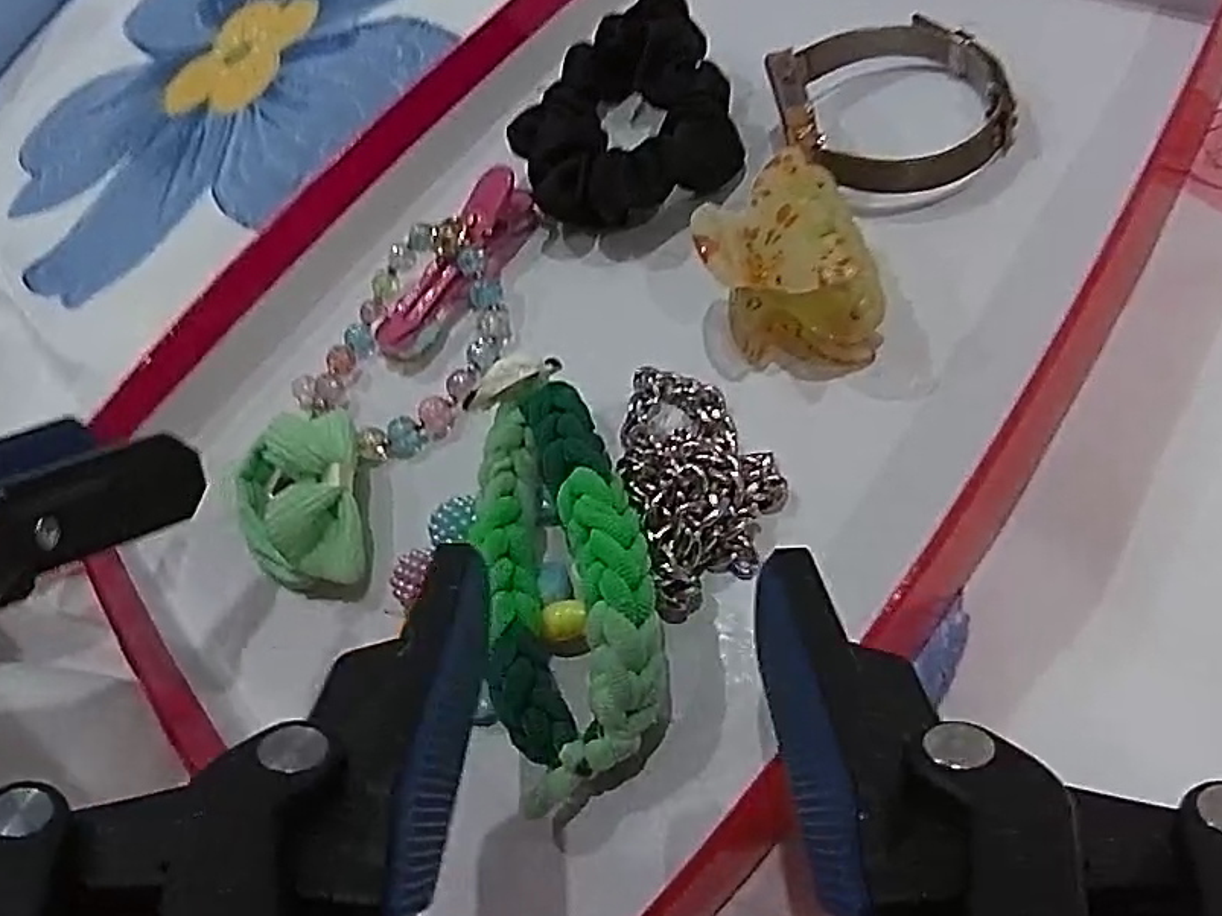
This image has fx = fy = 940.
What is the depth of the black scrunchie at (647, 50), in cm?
24.7
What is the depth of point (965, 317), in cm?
18.1
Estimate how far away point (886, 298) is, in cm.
19.2
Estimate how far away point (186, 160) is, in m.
0.352
